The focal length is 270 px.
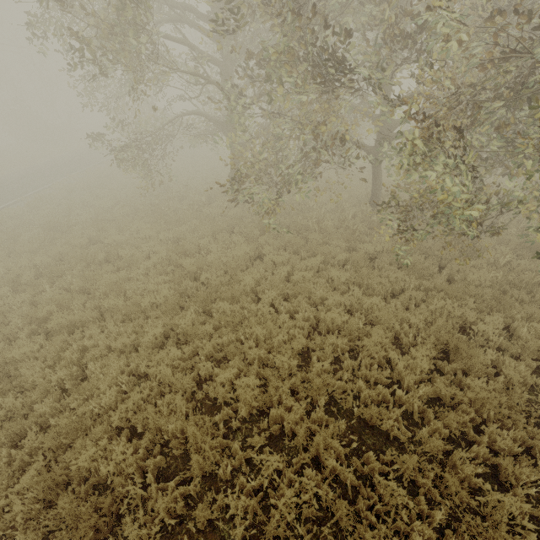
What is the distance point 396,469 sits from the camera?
4383 mm

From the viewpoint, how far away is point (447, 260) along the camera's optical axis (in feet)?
28.2

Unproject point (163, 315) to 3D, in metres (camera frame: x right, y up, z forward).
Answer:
(-2.79, -1.20, 7.06)

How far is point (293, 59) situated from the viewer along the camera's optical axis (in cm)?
553

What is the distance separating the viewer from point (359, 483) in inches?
163

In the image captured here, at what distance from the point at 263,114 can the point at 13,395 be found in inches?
374

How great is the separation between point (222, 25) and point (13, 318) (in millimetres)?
9097

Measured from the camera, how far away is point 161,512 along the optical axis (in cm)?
378

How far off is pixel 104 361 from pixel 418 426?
6666 mm

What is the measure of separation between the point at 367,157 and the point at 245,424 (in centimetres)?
831

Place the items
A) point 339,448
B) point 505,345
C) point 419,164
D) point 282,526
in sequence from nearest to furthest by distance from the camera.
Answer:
point 282,526 < point 339,448 < point 419,164 < point 505,345

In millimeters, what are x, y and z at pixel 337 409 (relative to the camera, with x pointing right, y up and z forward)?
(1302, -2711, 5242)

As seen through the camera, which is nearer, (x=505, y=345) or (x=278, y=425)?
(x=278, y=425)

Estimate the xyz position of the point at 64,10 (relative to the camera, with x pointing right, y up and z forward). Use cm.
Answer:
(-483, 610, 635)

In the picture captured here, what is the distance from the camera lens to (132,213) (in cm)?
1420

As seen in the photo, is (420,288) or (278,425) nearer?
(278,425)

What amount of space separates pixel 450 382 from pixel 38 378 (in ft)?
28.2

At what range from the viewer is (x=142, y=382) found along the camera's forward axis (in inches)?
238

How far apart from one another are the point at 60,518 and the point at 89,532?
1.04 m

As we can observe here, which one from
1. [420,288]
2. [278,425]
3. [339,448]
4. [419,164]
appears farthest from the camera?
[420,288]

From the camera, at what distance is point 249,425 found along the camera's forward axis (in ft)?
16.5

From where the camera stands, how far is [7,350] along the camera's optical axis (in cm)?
636

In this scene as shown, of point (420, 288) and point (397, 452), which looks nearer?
point (397, 452)
